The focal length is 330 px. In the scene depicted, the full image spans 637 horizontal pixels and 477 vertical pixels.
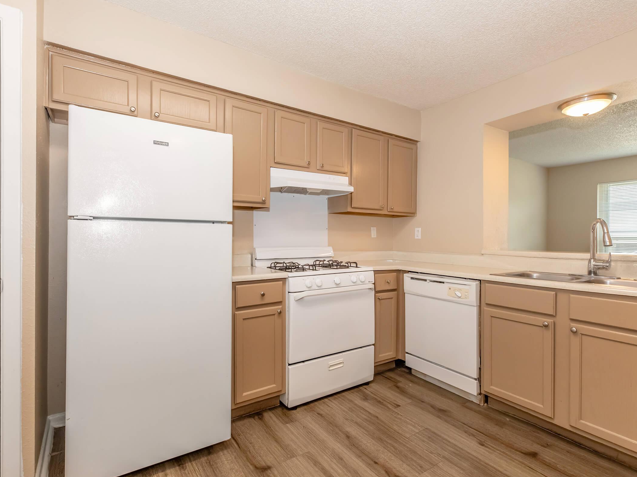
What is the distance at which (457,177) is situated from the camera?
10.3 feet

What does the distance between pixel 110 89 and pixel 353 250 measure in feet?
7.88

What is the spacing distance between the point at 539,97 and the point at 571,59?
0.29 metres

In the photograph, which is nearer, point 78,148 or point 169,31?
point 78,148

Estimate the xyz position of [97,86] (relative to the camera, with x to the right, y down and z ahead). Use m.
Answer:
(-1.26, -0.87, 1.87)

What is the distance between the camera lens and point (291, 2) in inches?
73.4

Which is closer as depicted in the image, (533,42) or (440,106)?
(533,42)

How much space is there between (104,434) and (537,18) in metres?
3.25

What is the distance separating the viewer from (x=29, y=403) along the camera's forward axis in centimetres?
141

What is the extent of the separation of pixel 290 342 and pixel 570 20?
2.66 m

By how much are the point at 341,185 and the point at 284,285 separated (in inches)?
41.3

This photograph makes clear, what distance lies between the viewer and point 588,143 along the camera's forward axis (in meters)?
4.61

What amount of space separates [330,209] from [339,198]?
0.54ft

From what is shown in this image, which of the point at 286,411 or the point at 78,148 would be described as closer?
the point at 78,148

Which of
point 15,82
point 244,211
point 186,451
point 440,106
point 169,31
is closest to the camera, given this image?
point 15,82

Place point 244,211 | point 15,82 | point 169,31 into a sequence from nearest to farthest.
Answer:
point 15,82, point 169,31, point 244,211

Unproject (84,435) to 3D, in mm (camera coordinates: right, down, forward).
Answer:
(-1075, 906, 1498)

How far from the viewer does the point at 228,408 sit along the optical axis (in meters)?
1.88

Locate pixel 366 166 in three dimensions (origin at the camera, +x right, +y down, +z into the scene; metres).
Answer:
(0.45, -0.68, 3.10)

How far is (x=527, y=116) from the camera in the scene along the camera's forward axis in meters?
2.75

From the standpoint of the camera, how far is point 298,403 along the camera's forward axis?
7.49 ft

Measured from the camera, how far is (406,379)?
109 inches

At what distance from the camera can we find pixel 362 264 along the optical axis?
334 cm
